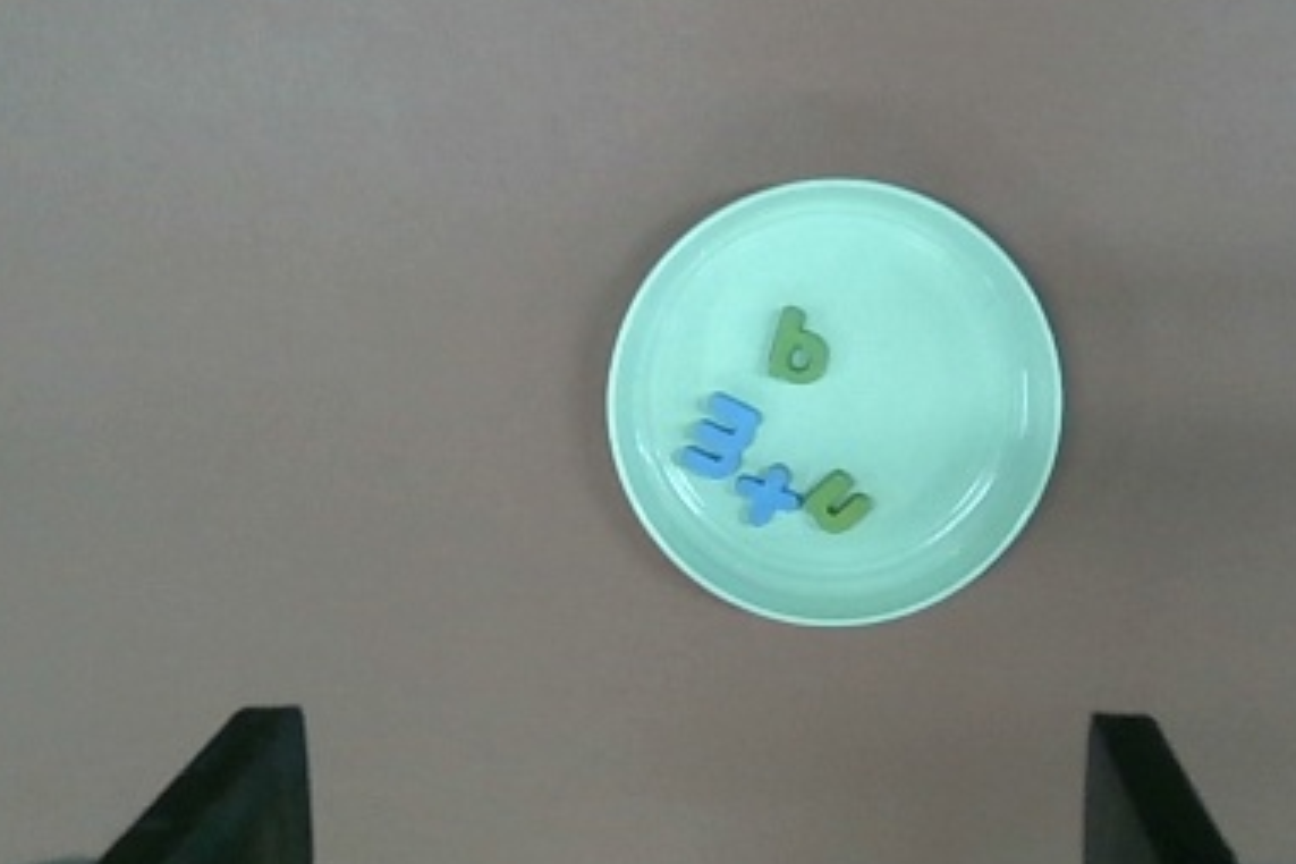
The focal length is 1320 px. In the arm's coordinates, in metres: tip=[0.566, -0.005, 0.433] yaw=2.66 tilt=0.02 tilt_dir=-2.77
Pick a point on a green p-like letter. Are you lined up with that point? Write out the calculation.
Green p-like letter: pixel (794, 352)
Going straight down, the gripper lands at: (745, 358)
Gap right in the picture ≈ 0.022 m
Gap up in the picture ≈ 0.004 m
Picture right, in the arm's axes = (cos(yaw), sin(yaw)) = (cos(2.66), sin(2.66)) = (-0.886, 0.463)
Picture up, in the arm's axes = (-sin(yaw), cos(yaw)) = (-0.463, -0.886)
Move = gap right × picture right + gap up × picture up = 0.022 × (-0.886, 0.463) + 0.004 × (-0.463, -0.886) = (-0.021, 0.007) m
Target = tip + move = (0.566, -0.005) + (-0.021, 0.007) = (0.545, 0.002) m
Distance to move = √((-0.021)² + 0.007²) = 0.022 m
Lined up (within 0.02 m)? 0.022 ≥ 0.02, so no
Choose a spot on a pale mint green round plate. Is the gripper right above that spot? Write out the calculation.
Pale mint green round plate: pixel (872, 460)
Going straight down, the gripper lands at: (745, 358)
Gap right in the picture ≈ 0.057 m
Gap up in the picture ≈ -0.048 m
Picture right, in the arm's axes = (cos(yaw), sin(yaw)) = (cos(2.66), sin(2.66)) = (-0.886, 0.463)
Picture up, in the arm's axes = (-sin(yaw), cos(yaw)) = (-0.463, -0.886)
Move = gap right × picture right + gap up × picture up = 0.057 × (-0.886, 0.463) + (-0.048) × (-0.463, -0.886) = (-0.028, 0.069) m
Target = tip + move = (0.566, -0.005) + (-0.028, 0.069) = (0.538, 0.064) m
Distance to move = √((-0.028)² + 0.069²) = 0.074 m
Lined up (within 0.02 m)? 0.074 ≥ 0.02, so no
